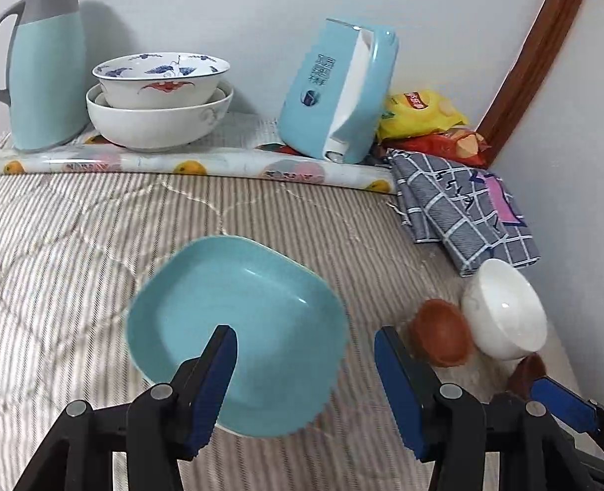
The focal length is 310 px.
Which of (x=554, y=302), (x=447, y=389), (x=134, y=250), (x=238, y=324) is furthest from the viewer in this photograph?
(x=554, y=302)

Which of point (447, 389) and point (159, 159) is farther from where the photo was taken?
point (159, 159)

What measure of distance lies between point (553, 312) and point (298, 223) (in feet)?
1.844

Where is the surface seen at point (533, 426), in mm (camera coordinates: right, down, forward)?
(61, 47, 52)

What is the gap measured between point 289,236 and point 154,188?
0.160 meters

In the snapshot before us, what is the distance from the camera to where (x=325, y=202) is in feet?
1.227

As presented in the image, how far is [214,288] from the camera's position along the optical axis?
23.4cm

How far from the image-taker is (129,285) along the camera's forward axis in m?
0.229

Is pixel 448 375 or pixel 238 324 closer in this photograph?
pixel 238 324

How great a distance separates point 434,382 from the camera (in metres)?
0.078

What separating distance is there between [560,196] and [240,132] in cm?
62.5

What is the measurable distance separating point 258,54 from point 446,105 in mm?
331

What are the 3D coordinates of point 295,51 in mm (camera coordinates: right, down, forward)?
(-12, -315, 425)

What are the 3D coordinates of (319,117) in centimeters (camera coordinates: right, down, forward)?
(2.3, -16.7, 37.3)

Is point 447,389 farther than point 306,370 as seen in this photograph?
No

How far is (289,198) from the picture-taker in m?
0.358

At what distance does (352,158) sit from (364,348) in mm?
271

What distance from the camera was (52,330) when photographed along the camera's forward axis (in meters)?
0.178

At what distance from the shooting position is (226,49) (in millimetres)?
398

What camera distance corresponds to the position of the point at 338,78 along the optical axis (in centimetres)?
33.8

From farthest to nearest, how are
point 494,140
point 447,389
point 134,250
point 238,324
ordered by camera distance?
point 494,140 > point 134,250 > point 238,324 > point 447,389

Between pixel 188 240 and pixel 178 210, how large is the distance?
42 mm

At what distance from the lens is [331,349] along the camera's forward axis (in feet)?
0.701
